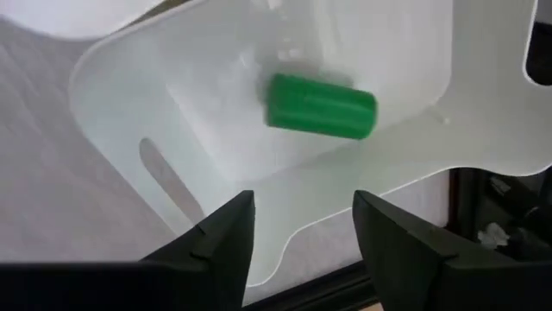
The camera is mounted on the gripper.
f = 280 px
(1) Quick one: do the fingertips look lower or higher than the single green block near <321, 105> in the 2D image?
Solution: The fingertips are lower in the 2D image.
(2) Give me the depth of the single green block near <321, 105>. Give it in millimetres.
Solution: The single green block near <321, 105> sits about 165 millimeters away.
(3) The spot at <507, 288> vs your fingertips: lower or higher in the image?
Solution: The spot at <507, 288> is lower in the image.
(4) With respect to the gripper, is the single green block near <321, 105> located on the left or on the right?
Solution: right
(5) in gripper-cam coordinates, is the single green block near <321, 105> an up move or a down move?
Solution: Shift up, then it points at the single green block near <321, 105>.
